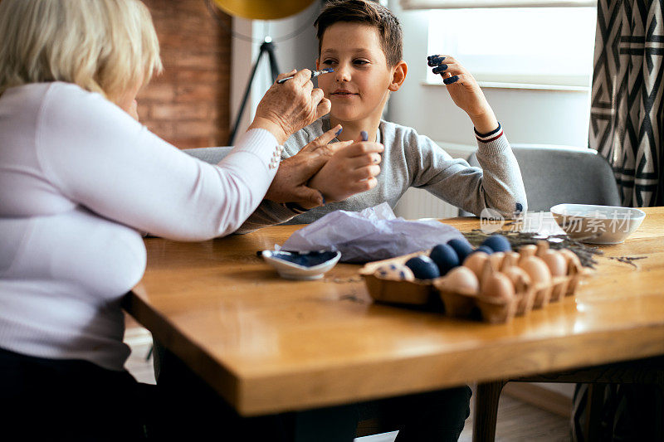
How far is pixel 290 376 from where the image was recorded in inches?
27.7

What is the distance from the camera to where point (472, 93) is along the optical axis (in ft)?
5.32

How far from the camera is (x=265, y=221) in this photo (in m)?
1.35

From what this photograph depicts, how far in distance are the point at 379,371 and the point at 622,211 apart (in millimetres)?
902

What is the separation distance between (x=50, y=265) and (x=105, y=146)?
0.56 feet

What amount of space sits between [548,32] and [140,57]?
2.04 m

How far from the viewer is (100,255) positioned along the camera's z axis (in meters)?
0.96

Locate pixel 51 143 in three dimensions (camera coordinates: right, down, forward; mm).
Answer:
(-354, -99, 922)

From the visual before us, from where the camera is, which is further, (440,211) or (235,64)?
(235,64)

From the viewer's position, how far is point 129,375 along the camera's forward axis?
1033 mm

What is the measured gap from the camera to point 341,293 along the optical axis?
1005 millimetres

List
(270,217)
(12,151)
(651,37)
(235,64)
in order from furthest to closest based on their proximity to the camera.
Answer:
(235,64), (651,37), (270,217), (12,151)

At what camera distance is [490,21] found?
2.95 m

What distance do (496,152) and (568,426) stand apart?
4.09ft

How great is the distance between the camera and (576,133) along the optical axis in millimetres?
2508

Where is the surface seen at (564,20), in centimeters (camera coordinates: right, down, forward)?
(85, -73, 267)

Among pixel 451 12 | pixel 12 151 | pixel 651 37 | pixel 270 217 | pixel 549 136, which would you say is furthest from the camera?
pixel 451 12

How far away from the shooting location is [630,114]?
2.17 m

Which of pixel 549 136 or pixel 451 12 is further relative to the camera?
pixel 451 12

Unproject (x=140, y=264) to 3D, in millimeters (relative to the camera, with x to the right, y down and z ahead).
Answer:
(-267, 60, 1016)

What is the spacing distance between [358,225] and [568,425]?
1622 mm

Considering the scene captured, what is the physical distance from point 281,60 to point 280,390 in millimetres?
3103
